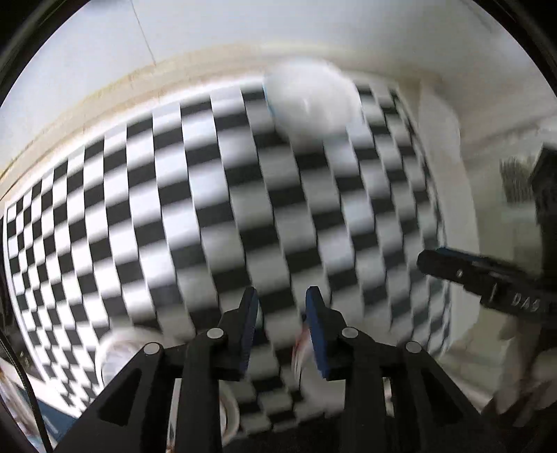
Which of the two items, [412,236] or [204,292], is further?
[412,236]

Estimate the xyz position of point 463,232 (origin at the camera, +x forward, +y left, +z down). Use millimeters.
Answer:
(296, -353, -5)

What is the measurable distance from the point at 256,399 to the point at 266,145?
339 mm

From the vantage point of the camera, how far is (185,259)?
228mm

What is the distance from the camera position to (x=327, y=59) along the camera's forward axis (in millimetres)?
255

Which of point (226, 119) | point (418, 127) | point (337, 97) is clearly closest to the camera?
point (337, 97)

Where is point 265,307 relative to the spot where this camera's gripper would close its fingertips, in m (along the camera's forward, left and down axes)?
(0.108, 0.016, 0.049)

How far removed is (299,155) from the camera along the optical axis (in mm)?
253

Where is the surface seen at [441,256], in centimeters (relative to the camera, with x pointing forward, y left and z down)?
(13.7, -13.3, 1.7)

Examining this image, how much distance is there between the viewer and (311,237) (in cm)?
25.1

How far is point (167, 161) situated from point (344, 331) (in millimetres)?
261

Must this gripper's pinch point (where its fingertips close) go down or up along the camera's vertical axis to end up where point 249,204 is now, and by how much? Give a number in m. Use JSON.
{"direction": "up", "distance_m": 0.071}

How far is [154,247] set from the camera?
0.730ft

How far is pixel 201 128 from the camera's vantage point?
0.237m

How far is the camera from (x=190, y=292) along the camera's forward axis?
0.227 m

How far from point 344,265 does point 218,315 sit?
0.165 metres

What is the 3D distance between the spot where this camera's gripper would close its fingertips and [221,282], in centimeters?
12.3

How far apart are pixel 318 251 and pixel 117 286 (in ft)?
0.866

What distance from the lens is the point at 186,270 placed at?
0.746 ft

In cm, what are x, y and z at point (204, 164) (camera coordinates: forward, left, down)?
(23.6, 9.1, -8.5)

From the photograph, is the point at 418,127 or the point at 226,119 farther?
the point at 418,127

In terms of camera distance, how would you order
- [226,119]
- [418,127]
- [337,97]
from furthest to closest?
[418,127] → [226,119] → [337,97]

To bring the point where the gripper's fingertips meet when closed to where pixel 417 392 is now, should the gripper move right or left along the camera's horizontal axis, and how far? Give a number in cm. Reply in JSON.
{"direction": "right", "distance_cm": 4.1}

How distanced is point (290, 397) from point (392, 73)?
58.2cm

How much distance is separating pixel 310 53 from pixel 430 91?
0.828 ft

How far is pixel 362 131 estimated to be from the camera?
0.270 meters

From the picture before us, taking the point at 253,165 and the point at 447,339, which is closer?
the point at 253,165
